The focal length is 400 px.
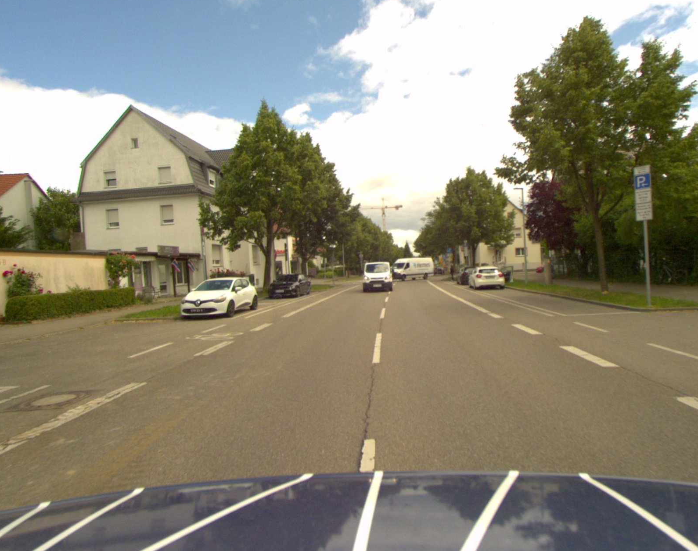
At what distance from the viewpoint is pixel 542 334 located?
28.9 ft

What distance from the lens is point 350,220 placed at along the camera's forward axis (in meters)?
37.2

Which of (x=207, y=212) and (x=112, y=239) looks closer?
(x=207, y=212)

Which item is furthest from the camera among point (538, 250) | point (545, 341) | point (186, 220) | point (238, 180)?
point (538, 250)

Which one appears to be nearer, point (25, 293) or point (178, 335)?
point (178, 335)

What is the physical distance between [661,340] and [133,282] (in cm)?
2454

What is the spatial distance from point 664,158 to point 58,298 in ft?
70.6

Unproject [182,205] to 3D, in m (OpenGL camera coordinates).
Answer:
(-11.95, 5.10, -30.25)

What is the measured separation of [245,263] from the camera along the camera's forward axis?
113 ft

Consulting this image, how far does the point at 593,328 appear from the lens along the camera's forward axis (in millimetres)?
9214

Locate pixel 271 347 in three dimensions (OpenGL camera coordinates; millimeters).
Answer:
(-1699, -1626, -9187)

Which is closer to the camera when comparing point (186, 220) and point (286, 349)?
point (286, 349)

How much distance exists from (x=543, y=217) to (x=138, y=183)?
98.3ft

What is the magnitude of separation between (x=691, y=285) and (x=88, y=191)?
37.4 metres

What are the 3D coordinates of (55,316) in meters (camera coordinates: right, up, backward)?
(-10.31, -1.43, -15.07)

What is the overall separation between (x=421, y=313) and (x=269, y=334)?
5447 mm

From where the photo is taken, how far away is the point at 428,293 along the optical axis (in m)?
22.9

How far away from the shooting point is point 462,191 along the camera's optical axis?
4028 centimetres

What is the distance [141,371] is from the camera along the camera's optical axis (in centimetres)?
758

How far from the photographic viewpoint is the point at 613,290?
17041 millimetres

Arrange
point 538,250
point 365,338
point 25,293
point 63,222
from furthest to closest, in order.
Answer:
point 538,250 > point 63,222 > point 25,293 > point 365,338

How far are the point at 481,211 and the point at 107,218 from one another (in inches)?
1314

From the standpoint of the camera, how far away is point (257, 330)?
1209cm
